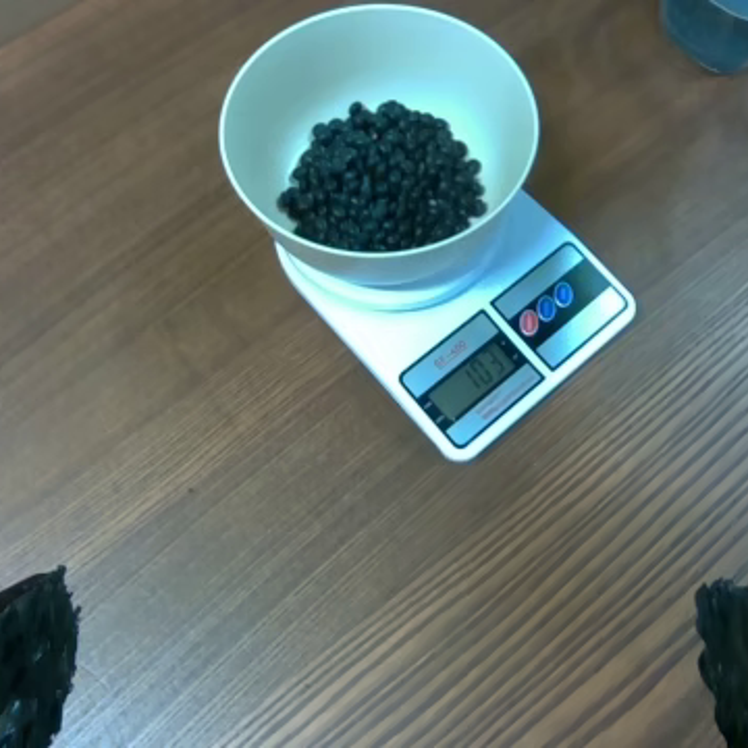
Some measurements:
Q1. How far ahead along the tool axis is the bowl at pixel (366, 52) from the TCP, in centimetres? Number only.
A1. 37.2

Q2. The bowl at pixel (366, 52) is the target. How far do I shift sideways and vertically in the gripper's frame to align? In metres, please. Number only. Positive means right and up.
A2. -0.022, 0.069

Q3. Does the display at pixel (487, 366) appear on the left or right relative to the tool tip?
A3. right

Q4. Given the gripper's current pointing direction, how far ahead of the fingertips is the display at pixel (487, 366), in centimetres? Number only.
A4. 28.3

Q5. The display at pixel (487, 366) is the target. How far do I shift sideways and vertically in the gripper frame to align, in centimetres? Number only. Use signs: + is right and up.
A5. 4.8, -9.5

